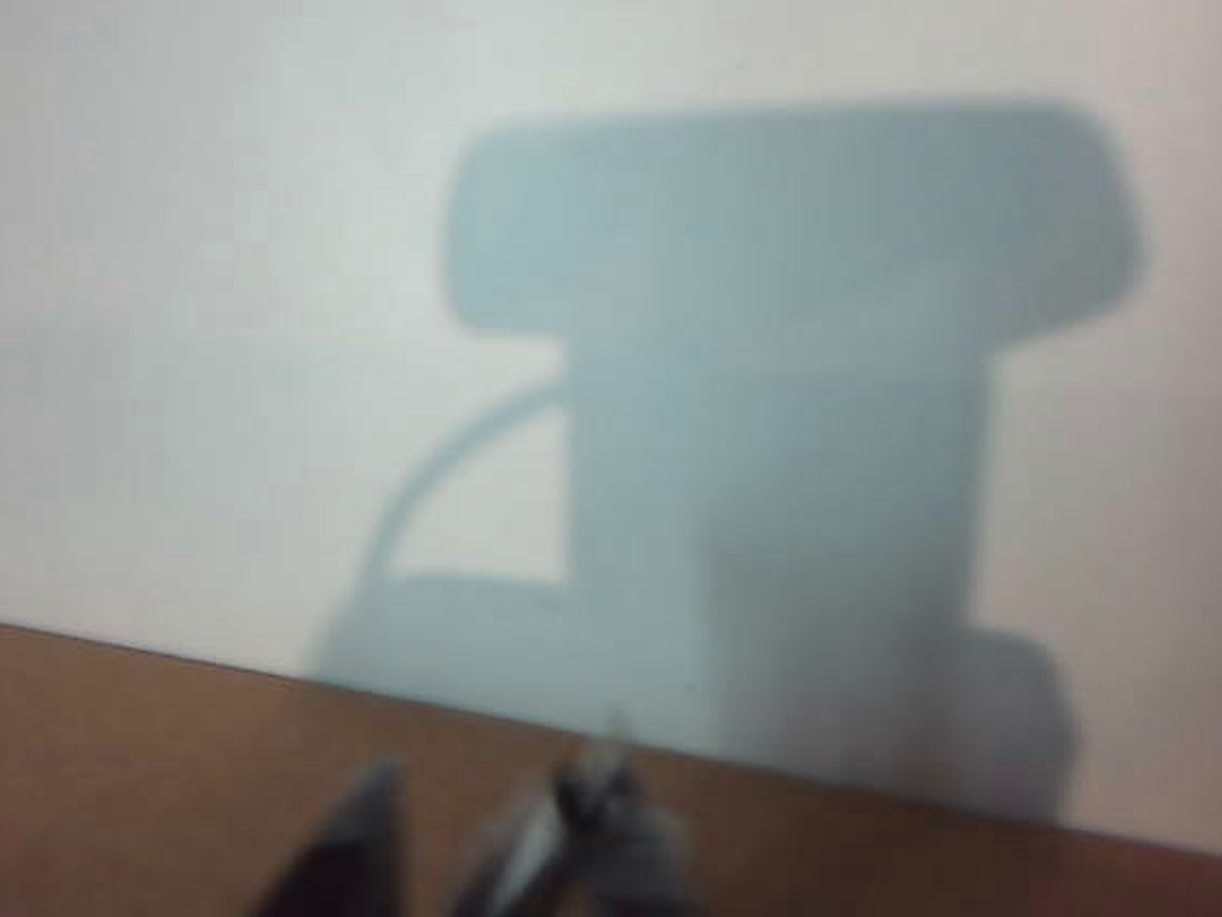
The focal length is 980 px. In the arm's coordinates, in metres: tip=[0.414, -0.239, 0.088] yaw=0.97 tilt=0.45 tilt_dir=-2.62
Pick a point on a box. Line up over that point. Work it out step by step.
Box: at (104, 766)
Spot straight below the gripper: (682, 565)
Gap right in the image ≈ -0.079 m
Gap up in the image ≈ -0.036 m
Image right, in the arm's axes = (cos(yaw), sin(yaw)) = (cos(0.97), sin(0.97)) = (0.565, 0.825)
Image up, in the arm's axes = (-sin(yaw), cos(yaw)) = (-0.825, 0.565)
Move = gap right × image right + gap up × image up = -0.079 × (0.565, 0.825) + (-0.036) × (-0.825, 0.565) = (-0.015, -0.086) m
New position = tip + move = (0.414, -0.239) + (-0.015, -0.086) = (0.399, -0.325) m
Distance to move = √((-0.015)² + (-0.086)²) = 0.087 m
Lined up before moving (within 0.02 m)? 0.087 ≥ 0.02, so no
